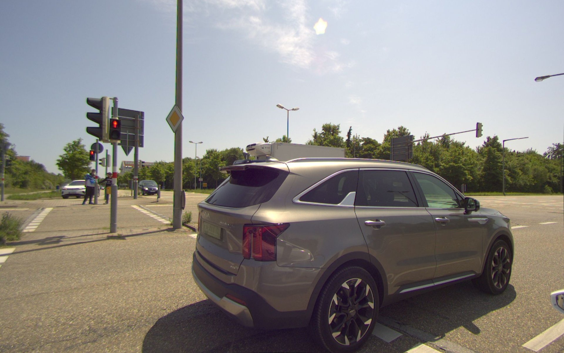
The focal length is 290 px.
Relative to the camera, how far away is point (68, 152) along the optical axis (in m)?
33.4

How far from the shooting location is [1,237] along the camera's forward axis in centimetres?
630

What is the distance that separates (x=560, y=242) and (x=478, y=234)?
5786 millimetres

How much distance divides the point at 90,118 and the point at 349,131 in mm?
56199

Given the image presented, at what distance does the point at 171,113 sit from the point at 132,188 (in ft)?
52.9

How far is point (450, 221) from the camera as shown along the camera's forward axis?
3.38 metres

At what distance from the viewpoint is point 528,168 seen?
62773 mm

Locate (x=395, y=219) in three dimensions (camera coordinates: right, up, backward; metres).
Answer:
(1.06, -0.37, -2.75)

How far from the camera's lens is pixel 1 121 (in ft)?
104

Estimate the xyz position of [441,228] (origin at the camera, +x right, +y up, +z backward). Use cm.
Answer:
(178, -54, -329)

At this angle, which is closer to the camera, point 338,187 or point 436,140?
point 338,187

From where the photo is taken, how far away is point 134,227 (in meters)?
8.18

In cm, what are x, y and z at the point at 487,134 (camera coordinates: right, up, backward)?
(4665, 968, -6633)

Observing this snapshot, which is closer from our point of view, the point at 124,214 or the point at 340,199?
the point at 340,199

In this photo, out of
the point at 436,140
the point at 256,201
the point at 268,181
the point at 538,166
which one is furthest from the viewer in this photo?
the point at 538,166

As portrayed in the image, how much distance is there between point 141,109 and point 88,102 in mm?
16818

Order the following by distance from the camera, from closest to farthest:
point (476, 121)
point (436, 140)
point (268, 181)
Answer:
point (268, 181)
point (476, 121)
point (436, 140)

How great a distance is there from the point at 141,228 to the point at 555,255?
10.0 meters

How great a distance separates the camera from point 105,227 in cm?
820

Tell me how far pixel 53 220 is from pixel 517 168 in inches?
3028

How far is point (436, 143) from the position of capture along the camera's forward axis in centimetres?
5132

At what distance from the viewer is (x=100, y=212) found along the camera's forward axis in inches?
461

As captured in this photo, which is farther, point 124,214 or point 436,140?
point 436,140
